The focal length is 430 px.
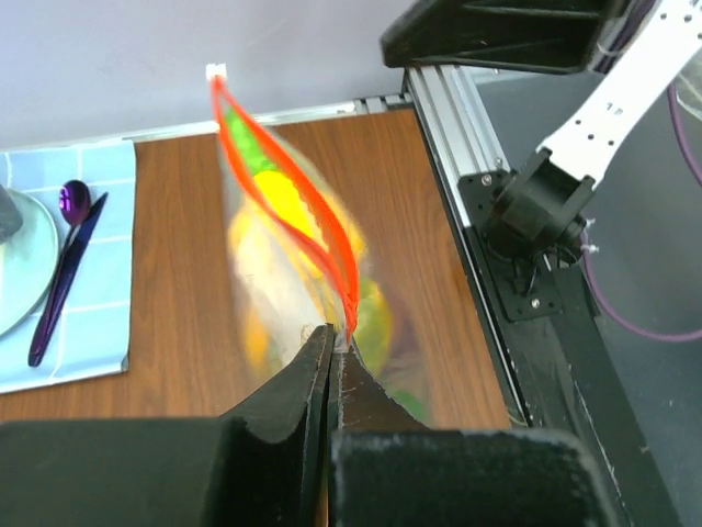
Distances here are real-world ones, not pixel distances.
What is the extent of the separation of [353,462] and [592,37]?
0.604 feet

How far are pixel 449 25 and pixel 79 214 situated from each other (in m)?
0.503

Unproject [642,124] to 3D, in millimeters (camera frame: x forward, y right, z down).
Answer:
(613, 412, -206)

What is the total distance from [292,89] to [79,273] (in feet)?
1.210

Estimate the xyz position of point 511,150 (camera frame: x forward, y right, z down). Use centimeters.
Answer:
(58.9, 21.2, -16.0)

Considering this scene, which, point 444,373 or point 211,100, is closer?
point 444,373

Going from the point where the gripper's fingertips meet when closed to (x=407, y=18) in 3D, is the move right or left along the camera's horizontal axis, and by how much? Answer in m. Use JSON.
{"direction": "right", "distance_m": 0.027}

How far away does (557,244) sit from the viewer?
0.414 meters

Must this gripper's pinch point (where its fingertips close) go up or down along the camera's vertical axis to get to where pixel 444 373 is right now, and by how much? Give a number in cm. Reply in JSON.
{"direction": "down", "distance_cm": 9.3}

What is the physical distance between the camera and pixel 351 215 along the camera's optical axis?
1.769 feet

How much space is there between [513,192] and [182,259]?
1.227 ft

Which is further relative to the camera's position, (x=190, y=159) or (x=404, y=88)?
(x=404, y=88)

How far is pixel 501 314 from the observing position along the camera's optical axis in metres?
0.495

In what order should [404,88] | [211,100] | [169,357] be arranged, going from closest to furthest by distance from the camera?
[169,357] < [211,100] < [404,88]

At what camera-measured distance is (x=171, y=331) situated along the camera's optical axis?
47.0 cm

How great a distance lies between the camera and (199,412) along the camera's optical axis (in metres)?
0.440

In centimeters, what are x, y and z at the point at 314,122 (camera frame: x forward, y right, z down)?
(59.4, -6.1, -20.1)

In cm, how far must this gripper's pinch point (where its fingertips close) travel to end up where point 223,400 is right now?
34.5

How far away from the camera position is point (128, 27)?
483mm

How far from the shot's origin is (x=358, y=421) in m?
0.033

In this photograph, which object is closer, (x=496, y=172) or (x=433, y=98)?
(x=496, y=172)

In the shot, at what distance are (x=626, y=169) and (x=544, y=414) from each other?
1.179 ft

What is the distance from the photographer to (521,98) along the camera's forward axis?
627mm

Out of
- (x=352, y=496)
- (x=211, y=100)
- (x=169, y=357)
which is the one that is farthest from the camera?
(x=211, y=100)

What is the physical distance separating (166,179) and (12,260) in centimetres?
19.2

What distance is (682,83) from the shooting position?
62.9 centimetres

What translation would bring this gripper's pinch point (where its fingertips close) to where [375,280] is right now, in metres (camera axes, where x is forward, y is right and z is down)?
(0.359, 0.029, -0.009)
